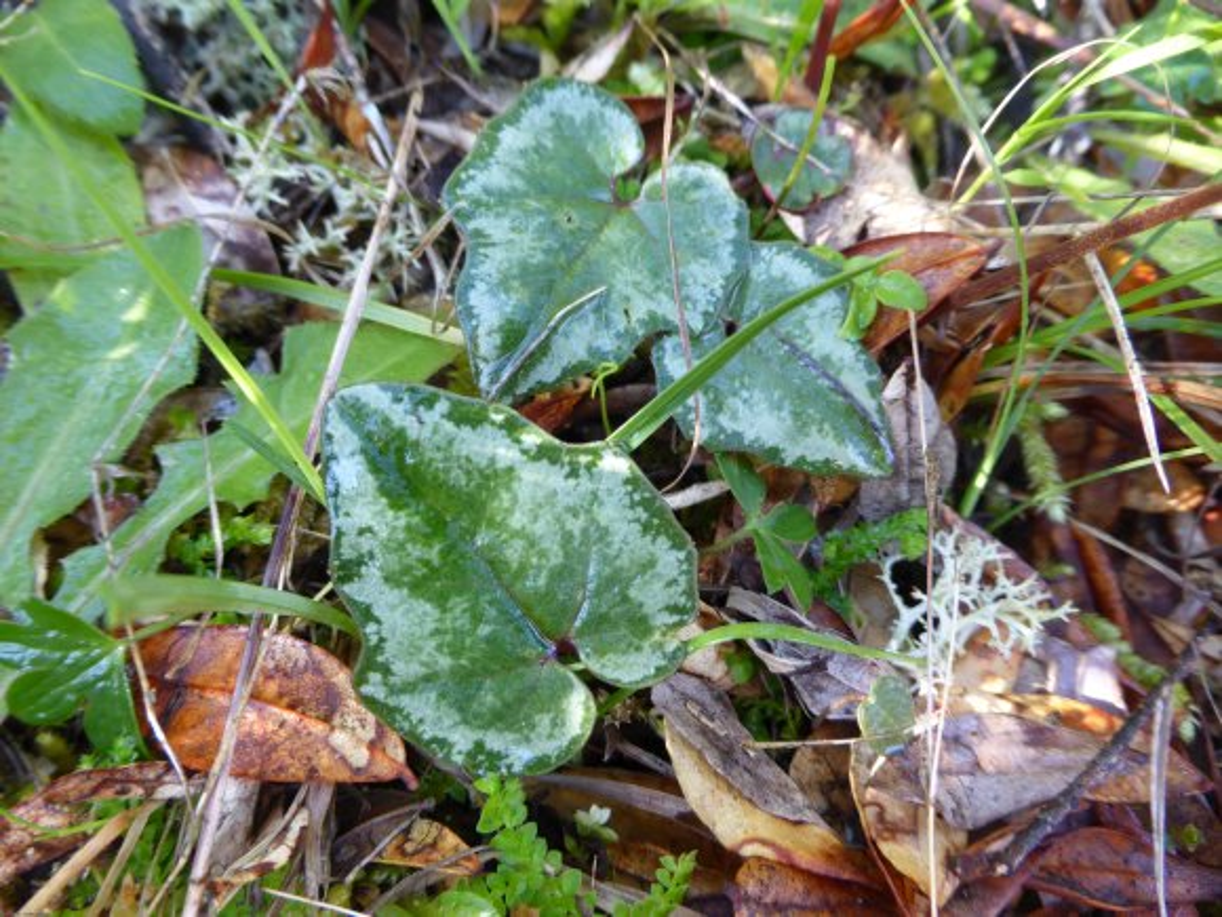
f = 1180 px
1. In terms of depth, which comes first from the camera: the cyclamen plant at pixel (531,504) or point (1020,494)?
cyclamen plant at pixel (531,504)
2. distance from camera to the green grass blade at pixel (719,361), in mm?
175
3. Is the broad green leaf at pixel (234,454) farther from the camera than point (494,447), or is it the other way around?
broad green leaf at pixel (234,454)
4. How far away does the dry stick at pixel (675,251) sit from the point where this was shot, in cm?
20.7
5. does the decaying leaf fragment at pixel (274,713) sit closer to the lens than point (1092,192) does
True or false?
true
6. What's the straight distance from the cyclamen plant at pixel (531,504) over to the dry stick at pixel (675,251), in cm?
5.5
